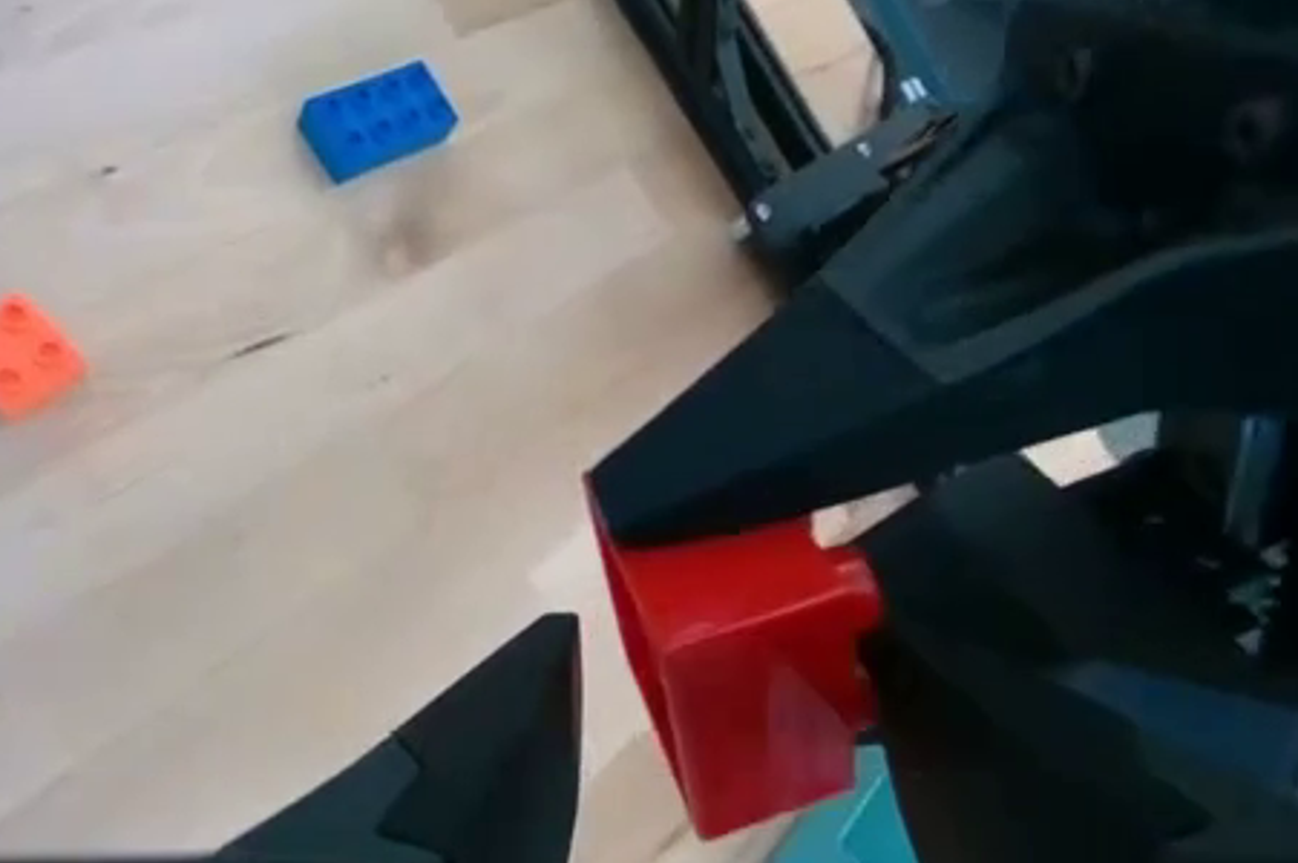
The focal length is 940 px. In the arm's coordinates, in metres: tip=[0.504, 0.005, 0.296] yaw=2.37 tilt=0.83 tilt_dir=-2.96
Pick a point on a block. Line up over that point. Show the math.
Block: pixel (741, 671)
Where the gripper would land: (717, 672)
Offset right in the image ≈ -0.004 m
Offset up in the image ≈ -0.001 m
Image right, in the arm's axes = (cos(yaw), sin(yaw)) = (cos(2.37), sin(2.37)) = (-0.717, 0.697)
Image up, in the arm's axes = (-sin(yaw), cos(yaw)) = (-0.697, -0.717)
Move = offset right × image right + offset up × image up = -0.004 × (-0.717, 0.697) + (-0.001) × (-0.697, -0.717) = (0.004, -0.002) m
New position = tip + move = (0.504, 0.005) + (0.004, -0.002) = (0.508, 0.003) m
Distance to move = √(0.004² + (-0.002)²) = 0.004 m
Lined up before moving (within 0.02 m)? 0.004 < 0.02, so yes
